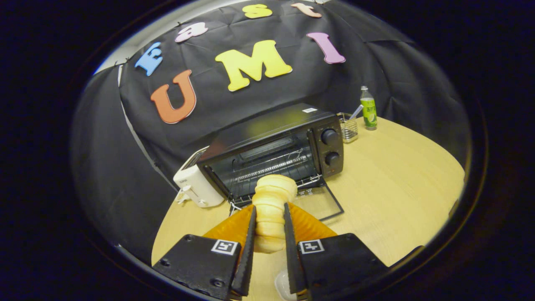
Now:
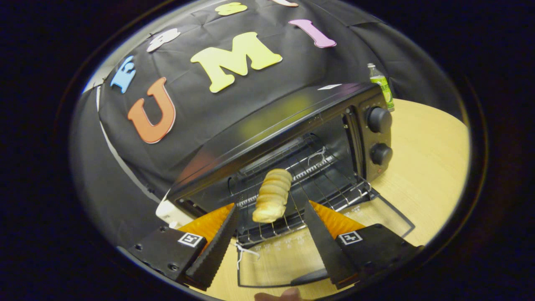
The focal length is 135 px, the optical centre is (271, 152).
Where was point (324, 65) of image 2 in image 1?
[328, 79]
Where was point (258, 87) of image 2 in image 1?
[268, 92]
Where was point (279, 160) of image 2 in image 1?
[271, 153]
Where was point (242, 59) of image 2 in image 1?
[258, 66]
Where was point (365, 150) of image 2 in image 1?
[319, 154]
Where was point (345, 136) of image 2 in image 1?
[309, 143]
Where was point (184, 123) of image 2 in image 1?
[202, 112]
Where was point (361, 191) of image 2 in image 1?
[315, 180]
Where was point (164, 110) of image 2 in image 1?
[187, 99]
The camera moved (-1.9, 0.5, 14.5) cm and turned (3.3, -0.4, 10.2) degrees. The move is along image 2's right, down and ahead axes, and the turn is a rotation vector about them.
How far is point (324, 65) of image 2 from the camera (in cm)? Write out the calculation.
In image 1: (328, 79)
Lens distortion: too large to triangulate
Depth ≈ 48.3 cm
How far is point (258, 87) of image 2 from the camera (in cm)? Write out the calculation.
In image 1: (268, 92)
Lens distortion: too large to triangulate
Depth ≈ 49.1 cm
